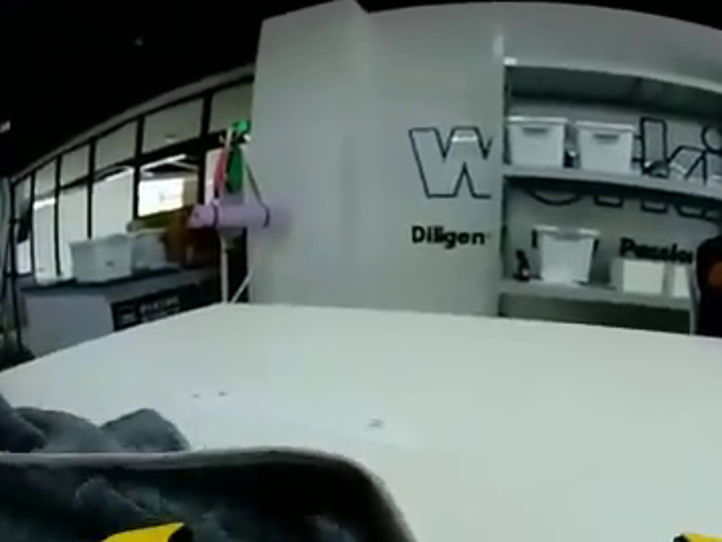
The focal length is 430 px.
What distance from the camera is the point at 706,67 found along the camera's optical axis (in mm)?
1881

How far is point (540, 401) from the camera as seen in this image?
437 millimetres

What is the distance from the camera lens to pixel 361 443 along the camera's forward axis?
1.186ft

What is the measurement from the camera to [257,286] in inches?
114.62

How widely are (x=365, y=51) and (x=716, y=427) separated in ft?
9.407

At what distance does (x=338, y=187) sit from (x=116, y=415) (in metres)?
2.408

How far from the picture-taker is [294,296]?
2849 millimetres

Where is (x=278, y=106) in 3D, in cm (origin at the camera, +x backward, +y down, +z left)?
(-278.1, -114.9, 59.2)

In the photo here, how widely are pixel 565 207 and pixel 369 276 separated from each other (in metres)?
1.304

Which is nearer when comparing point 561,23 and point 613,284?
point 613,284

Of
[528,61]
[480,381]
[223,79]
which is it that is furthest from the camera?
[223,79]

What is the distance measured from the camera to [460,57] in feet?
8.185

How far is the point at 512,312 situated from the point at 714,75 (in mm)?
2170

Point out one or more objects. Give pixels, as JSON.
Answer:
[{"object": "towel", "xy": [156, 496]}]

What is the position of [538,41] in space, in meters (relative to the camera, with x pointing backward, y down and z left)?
(-2.307, -1.535, -1.055)

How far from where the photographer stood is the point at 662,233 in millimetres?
2104

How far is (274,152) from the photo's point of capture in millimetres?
2810

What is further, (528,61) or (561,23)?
(561,23)
